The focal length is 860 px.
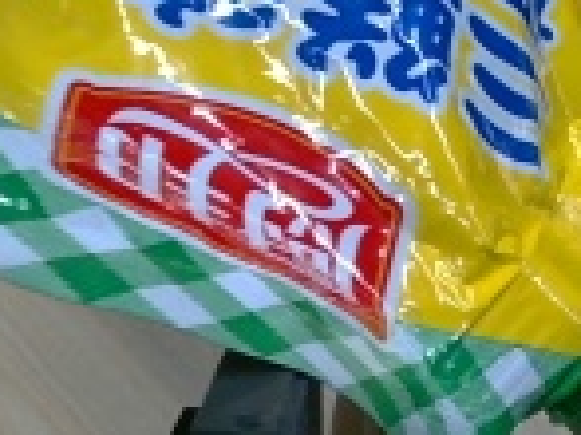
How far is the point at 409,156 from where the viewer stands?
0.089 meters

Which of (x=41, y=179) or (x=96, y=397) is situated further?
(x=96, y=397)

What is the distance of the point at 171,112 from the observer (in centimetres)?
10.1

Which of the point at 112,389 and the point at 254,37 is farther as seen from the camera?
the point at 112,389

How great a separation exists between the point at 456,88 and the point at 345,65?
0.012 meters

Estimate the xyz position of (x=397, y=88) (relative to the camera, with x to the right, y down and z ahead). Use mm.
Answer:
(11, -13, 90)

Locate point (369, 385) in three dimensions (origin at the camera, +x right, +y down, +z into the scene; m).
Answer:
(0.008, 0.018, 0.089)

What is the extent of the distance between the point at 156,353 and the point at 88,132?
0.170m

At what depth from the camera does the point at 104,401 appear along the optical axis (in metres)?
0.245

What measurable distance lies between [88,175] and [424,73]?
0.118 ft

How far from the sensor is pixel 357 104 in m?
0.090

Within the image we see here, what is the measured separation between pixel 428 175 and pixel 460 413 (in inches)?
1.01

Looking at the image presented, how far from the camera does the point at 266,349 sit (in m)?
0.088

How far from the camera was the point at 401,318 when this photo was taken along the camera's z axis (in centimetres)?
8.9

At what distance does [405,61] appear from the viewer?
3.57 inches

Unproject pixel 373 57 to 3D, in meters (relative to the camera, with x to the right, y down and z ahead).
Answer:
(0.009, -0.016, 0.090)

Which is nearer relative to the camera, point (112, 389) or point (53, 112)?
point (53, 112)

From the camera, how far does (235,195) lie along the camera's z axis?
86 millimetres

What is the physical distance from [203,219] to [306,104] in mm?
16

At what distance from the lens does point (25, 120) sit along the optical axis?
0.091m

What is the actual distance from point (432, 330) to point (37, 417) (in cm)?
17.9
